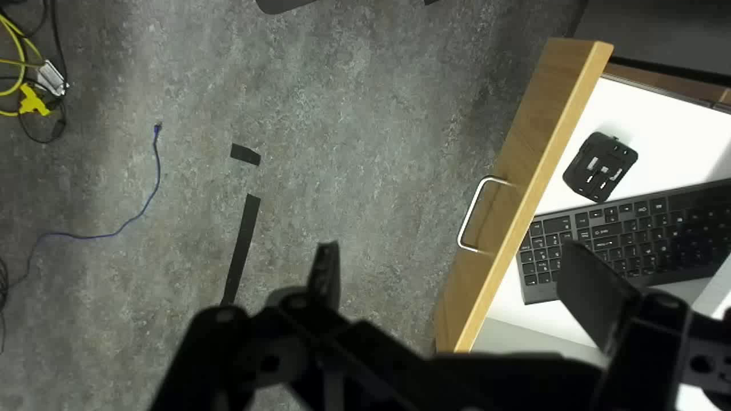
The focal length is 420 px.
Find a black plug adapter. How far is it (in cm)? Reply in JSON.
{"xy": [601, 166], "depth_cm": 51.0}
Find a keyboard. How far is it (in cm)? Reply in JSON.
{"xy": [646, 240], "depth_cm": 55.9}
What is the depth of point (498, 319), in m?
0.642
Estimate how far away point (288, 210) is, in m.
1.438
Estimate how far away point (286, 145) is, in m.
1.346
